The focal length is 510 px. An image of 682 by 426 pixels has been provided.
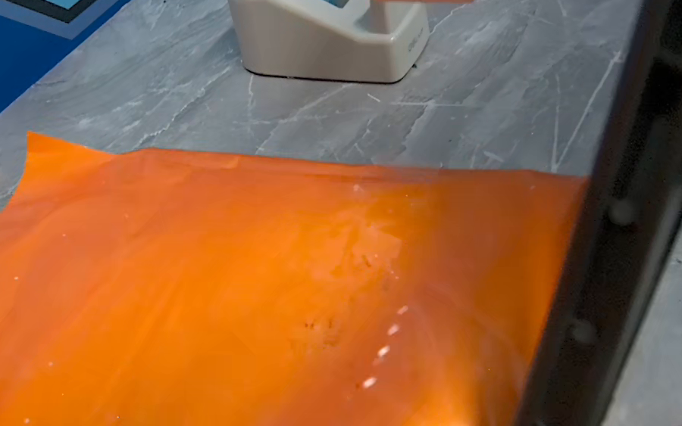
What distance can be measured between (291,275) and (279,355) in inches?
0.78

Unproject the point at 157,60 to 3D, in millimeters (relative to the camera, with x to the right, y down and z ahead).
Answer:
(-141, -106, 401)

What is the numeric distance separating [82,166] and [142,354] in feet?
0.273

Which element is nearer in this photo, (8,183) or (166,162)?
(166,162)

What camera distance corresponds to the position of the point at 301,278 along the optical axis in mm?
121

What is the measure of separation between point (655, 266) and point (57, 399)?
125 millimetres

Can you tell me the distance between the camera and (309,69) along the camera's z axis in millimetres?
331

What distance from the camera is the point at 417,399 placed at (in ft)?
0.298

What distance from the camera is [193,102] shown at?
35.0 cm

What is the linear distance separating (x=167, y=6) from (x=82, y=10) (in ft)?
0.282

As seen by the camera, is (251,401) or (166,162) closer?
(251,401)

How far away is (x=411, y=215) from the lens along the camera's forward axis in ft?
0.415

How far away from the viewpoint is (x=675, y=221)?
6.3cm

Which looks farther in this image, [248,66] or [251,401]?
[248,66]

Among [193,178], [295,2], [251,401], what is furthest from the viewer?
[295,2]

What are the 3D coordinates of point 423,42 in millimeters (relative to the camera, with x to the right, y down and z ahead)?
(48, -93, 327)

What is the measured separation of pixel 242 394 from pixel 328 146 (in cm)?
19.6

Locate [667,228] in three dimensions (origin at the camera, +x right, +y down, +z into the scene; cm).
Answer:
(3.9, 0.2, 6.3)

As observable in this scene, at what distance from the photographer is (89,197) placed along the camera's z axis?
0.161m

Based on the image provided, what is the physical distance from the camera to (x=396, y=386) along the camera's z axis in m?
0.095

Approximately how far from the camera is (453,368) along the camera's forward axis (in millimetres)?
94

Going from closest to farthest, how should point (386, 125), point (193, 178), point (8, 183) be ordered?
point (193, 178) → point (386, 125) → point (8, 183)
